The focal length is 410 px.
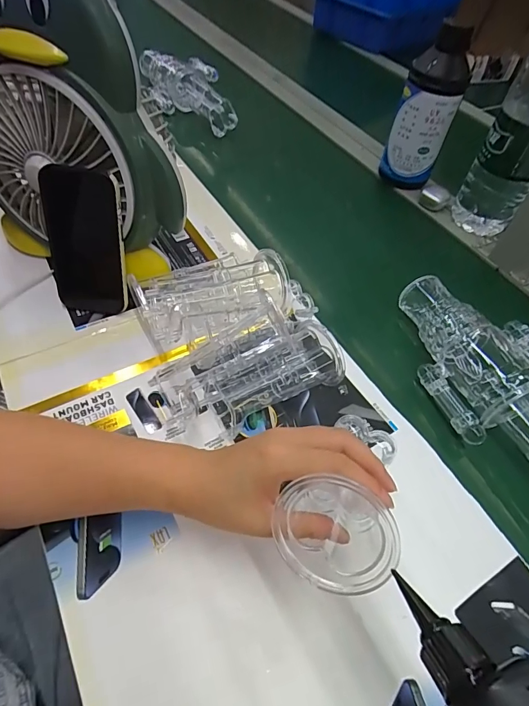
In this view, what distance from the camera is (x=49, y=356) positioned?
1.398 feet

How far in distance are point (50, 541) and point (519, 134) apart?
0.68 m

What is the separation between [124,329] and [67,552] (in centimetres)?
23.1

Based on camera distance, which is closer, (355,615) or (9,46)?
(355,615)

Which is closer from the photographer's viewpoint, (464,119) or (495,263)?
(495,263)

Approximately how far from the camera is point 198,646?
29.3 cm

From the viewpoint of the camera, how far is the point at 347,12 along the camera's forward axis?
1.04 meters

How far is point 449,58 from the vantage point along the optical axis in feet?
1.82

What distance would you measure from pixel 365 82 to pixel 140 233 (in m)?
1.26

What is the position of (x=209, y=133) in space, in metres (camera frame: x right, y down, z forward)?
(-0.105, -0.420, 0.779)

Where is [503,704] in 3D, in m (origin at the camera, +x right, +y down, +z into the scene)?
(0.091, 0.133, 0.155)

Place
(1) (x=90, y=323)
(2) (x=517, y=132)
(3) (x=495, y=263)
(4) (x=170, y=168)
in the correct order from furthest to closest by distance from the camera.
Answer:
(3) (x=495, y=263) > (2) (x=517, y=132) > (1) (x=90, y=323) > (4) (x=170, y=168)

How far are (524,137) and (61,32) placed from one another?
53.2cm

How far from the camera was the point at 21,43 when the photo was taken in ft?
1.10

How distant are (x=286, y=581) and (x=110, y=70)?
0.51 metres

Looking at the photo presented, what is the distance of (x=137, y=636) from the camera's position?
0.959 feet

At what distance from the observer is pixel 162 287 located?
385 millimetres

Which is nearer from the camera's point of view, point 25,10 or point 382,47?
point 25,10

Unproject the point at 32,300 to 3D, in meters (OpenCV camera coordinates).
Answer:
(-0.265, -0.059, 0.465)

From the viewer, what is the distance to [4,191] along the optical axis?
1.509ft

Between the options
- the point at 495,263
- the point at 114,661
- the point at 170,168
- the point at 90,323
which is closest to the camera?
the point at 114,661

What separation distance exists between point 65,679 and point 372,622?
0.30 meters

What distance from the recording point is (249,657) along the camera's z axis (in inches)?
11.47
